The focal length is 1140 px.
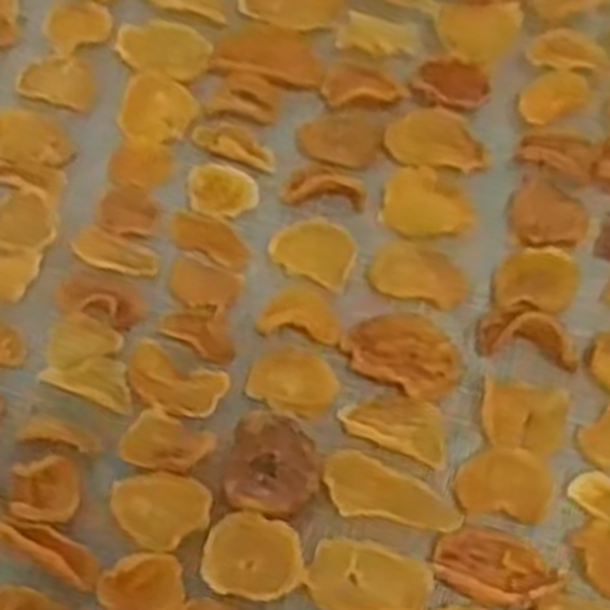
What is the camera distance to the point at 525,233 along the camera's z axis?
38.8 cm

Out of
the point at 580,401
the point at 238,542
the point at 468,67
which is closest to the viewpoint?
the point at 238,542

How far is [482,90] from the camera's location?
0.416 metres

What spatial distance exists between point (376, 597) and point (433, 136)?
0.168m

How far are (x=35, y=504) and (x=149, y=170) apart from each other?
0.428ft

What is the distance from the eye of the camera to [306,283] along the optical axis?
381 millimetres

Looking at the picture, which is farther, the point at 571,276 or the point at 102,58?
the point at 102,58

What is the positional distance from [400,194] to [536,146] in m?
0.050

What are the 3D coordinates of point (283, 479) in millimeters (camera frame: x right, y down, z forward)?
(-6, 52, 338)

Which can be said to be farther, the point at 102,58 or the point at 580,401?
the point at 102,58

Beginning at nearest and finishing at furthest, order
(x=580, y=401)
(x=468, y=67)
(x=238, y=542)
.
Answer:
(x=238, y=542), (x=580, y=401), (x=468, y=67)

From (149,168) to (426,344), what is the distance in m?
0.118

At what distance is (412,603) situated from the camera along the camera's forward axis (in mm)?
320

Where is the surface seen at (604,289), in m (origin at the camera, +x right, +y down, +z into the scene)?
(0.100, -0.005, 0.386)

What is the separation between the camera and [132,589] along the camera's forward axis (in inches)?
12.66

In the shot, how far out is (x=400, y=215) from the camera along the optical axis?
39.5cm

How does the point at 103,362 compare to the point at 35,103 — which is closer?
the point at 103,362

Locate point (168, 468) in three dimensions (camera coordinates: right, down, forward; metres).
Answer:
(-0.042, 0.050, 0.345)

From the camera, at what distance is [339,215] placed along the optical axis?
1.301ft

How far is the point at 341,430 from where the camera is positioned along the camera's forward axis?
0.353 meters

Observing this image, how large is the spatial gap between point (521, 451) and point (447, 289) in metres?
0.064

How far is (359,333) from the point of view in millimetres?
371

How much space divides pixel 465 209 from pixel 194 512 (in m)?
0.142
